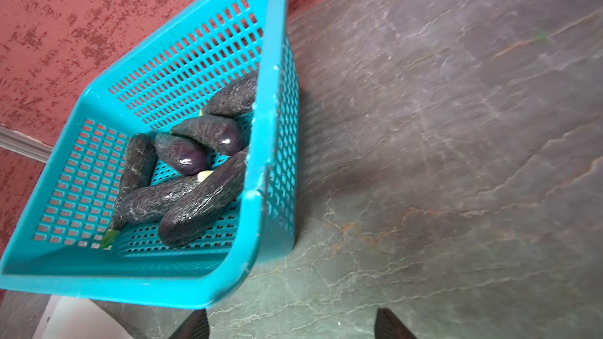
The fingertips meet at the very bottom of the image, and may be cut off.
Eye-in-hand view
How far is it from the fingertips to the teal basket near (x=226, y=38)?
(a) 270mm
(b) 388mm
a
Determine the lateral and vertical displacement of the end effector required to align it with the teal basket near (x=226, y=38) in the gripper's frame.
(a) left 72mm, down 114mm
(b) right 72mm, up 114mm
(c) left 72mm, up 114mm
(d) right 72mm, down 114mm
c
